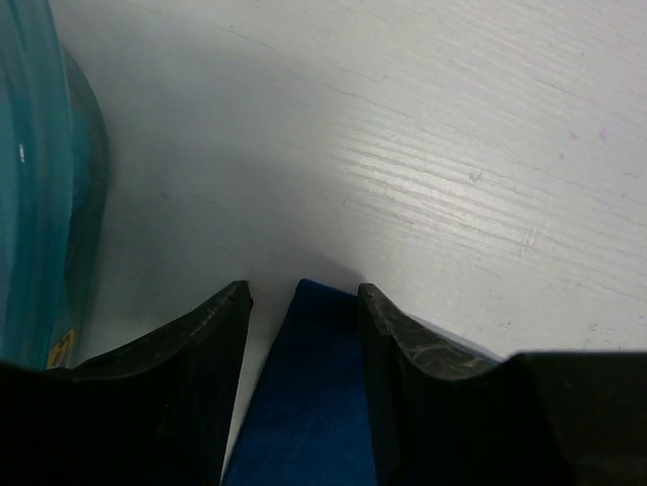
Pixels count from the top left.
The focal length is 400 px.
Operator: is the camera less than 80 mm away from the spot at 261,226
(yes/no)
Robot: no
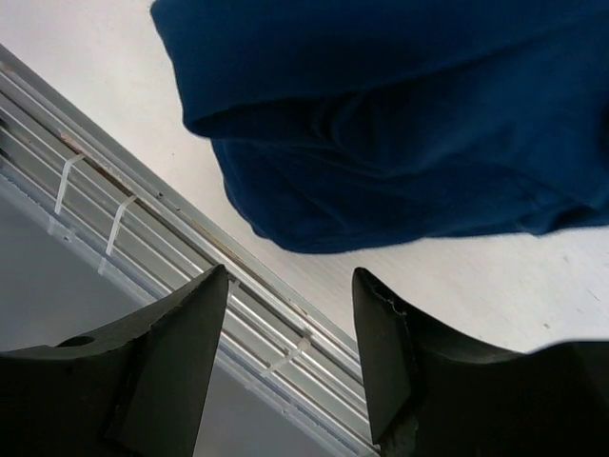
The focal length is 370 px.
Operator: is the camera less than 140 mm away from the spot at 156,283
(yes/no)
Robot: no
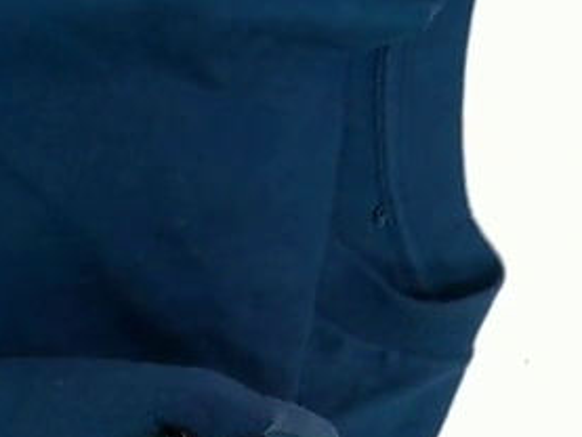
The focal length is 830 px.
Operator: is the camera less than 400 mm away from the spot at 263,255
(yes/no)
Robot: yes
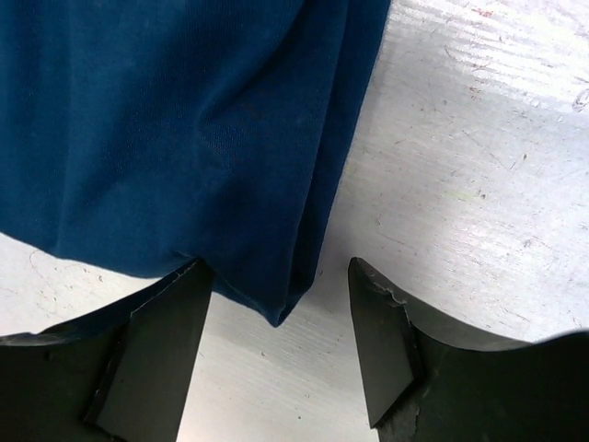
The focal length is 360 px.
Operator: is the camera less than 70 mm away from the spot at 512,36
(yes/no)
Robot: no
